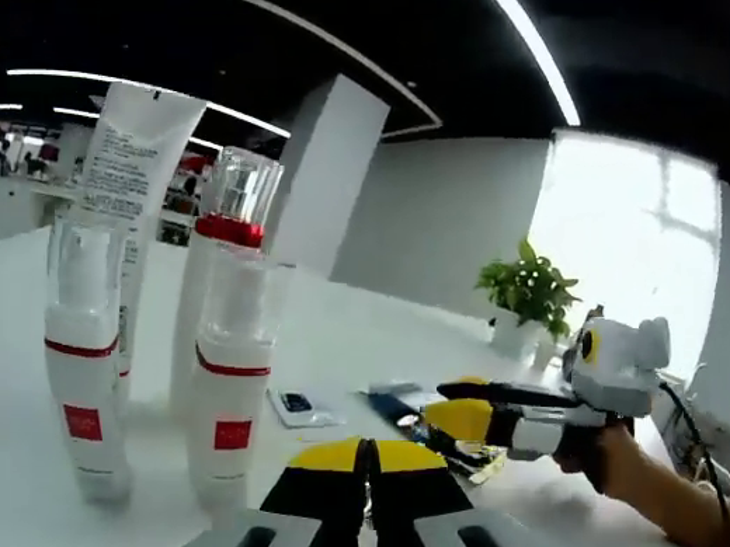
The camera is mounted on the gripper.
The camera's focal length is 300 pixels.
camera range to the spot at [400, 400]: 0.29 meters
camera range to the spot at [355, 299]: 0.88 meters
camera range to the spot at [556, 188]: 2.12 meters
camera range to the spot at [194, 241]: 0.14 meters
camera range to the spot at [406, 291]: 3.04 meters
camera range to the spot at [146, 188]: 0.12 meters
